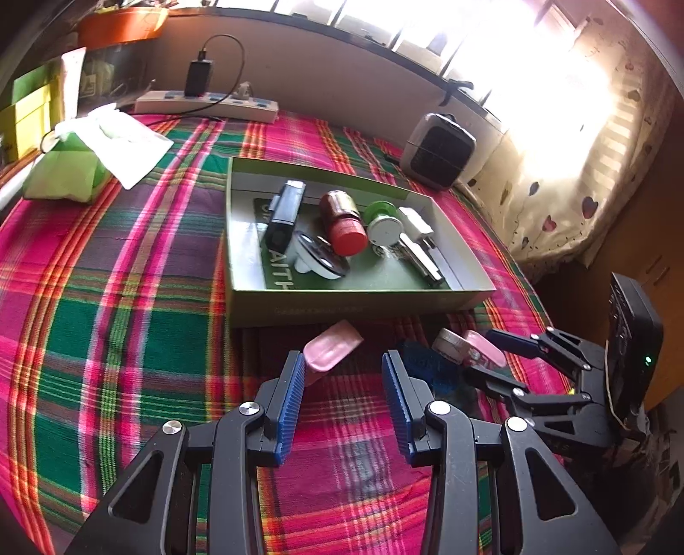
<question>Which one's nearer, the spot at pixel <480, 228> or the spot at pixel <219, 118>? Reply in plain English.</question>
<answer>It's the spot at pixel <219, 118>.</answer>
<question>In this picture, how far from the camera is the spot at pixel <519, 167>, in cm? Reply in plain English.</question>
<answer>Maybe 52.3 centimeters.</answer>
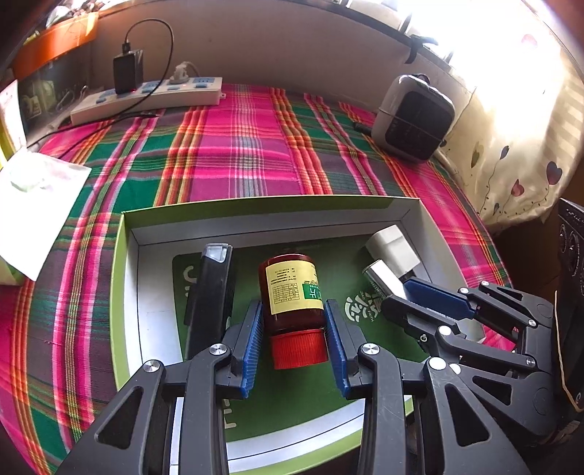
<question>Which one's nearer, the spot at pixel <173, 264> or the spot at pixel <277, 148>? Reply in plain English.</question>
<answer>It's the spot at pixel <173, 264>.</answer>
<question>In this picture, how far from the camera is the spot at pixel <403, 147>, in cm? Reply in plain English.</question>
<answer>Maybe 29.2 centimeters.</answer>
